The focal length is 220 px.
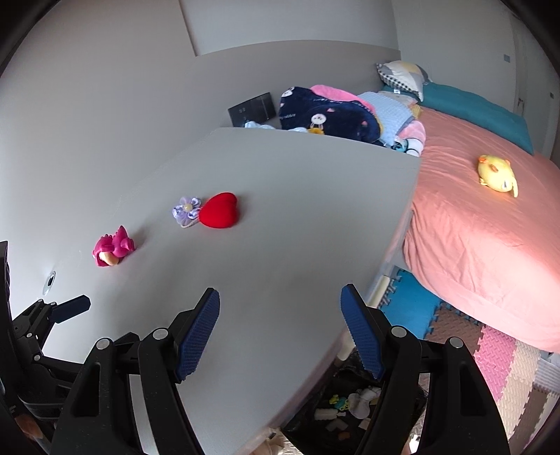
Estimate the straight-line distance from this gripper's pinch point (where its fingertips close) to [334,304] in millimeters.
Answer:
49

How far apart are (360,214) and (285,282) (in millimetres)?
104

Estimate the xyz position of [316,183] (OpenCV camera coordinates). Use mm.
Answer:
(45, -63, 254)

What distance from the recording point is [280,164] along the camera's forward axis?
301 mm

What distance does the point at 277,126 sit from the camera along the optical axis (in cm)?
65.6

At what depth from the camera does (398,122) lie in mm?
681

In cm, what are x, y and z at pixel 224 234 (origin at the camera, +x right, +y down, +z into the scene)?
(-5.9, -0.1, 22.6)

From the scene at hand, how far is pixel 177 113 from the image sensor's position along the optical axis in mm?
411

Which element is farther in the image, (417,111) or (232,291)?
(417,111)

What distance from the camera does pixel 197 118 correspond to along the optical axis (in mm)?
457

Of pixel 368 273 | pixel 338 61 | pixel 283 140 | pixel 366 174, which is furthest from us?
pixel 338 61

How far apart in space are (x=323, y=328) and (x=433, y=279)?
0.791m

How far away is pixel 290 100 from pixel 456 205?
62.1 centimetres

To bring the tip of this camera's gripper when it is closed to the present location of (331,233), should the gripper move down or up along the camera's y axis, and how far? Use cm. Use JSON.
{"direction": "up", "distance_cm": 3.8}

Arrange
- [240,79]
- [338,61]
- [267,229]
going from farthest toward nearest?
[338,61]
[240,79]
[267,229]

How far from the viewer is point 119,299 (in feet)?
0.627

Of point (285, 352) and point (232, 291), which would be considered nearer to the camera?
point (285, 352)

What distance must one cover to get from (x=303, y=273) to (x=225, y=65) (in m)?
0.577

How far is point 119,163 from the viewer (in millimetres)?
356

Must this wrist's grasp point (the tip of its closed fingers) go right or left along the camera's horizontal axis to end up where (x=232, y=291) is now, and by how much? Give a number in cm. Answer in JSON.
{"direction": "left", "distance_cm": 4.1}

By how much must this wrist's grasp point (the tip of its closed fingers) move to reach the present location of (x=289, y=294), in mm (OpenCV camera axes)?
(7, 10, 37)

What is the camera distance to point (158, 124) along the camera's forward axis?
38.9cm

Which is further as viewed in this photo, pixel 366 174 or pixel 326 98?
pixel 326 98

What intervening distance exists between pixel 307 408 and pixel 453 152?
1177 millimetres

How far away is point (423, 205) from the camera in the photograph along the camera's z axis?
0.579m

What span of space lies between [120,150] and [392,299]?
1.094 meters

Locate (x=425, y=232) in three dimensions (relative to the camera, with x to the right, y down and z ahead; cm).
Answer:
(49.1, -0.9, 60.6)
